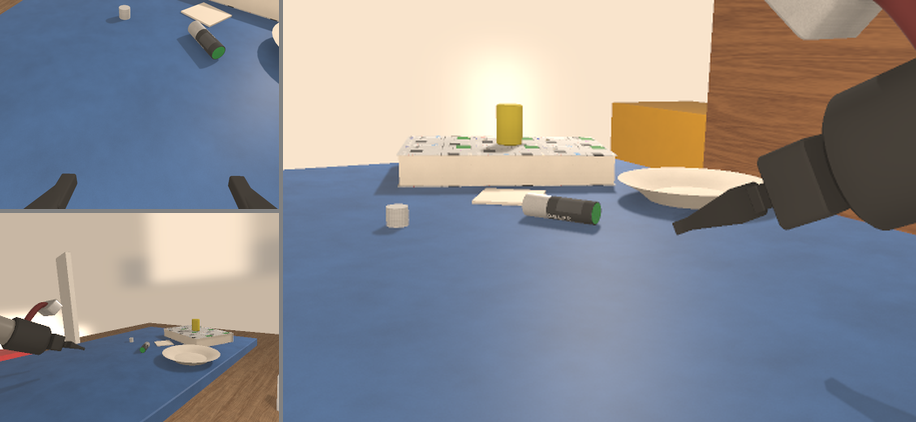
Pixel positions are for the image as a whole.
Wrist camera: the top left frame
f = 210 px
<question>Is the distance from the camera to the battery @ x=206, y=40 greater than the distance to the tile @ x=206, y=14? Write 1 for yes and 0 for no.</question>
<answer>0</answer>
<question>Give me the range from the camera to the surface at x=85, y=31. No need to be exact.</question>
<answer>0.32 m.</answer>
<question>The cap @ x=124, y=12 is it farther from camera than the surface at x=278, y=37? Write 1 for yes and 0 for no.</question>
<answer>1</answer>
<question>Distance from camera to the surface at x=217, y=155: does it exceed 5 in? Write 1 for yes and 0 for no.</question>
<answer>1</answer>
